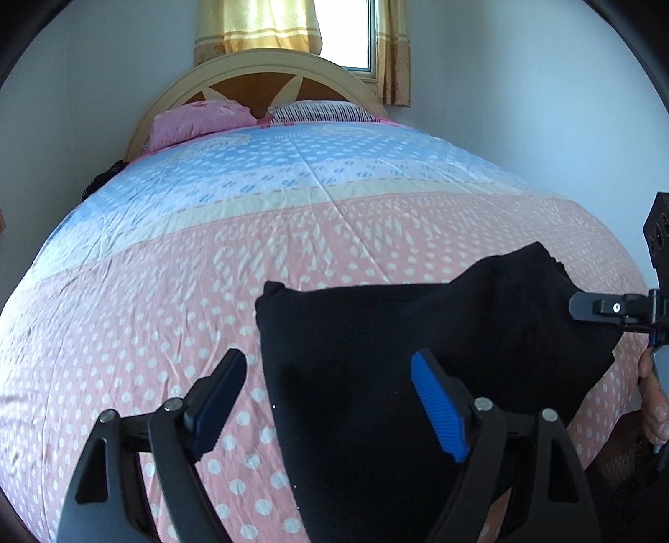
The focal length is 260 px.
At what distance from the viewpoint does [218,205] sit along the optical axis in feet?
1.224

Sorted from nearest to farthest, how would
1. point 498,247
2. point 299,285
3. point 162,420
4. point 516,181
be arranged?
1. point 162,420
2. point 299,285
3. point 498,247
4. point 516,181

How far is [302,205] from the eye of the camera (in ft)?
1.207

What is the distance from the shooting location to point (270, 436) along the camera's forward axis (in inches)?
5.28

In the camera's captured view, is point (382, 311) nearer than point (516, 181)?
Yes

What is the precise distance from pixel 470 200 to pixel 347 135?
0.605 meters

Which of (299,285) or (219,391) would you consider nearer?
(219,391)

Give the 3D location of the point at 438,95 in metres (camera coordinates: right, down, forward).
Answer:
(0.972, -1.662, 1.617)

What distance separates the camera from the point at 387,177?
1.521 ft

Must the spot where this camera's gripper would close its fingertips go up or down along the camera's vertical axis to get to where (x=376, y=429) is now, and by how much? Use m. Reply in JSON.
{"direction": "down", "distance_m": 0.037}

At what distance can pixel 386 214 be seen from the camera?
343mm

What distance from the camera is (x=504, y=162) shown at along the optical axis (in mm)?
1382

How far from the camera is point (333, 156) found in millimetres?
589

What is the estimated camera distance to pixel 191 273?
0.255m

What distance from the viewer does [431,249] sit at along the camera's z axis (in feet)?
0.905

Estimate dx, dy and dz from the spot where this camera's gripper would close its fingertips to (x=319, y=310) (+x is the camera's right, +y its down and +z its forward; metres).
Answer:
(-0.005, -0.018, 0.036)

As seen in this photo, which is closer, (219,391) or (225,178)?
(219,391)

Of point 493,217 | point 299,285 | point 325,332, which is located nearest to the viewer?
point 325,332

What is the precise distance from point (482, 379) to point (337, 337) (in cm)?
9.2

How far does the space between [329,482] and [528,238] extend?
40.6 centimetres

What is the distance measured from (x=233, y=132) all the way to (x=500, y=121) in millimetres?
1796

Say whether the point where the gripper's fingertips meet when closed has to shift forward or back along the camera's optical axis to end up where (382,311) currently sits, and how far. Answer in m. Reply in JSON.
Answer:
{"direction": "forward", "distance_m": 0.034}

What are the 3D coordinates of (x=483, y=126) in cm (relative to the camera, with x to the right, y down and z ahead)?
(122.4, -124.3, 143.4)

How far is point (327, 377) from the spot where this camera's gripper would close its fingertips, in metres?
0.017

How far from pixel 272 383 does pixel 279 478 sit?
0.059 meters

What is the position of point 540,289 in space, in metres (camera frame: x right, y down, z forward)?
(0.180, 0.003, 0.160)

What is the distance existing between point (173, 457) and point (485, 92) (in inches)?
91.10
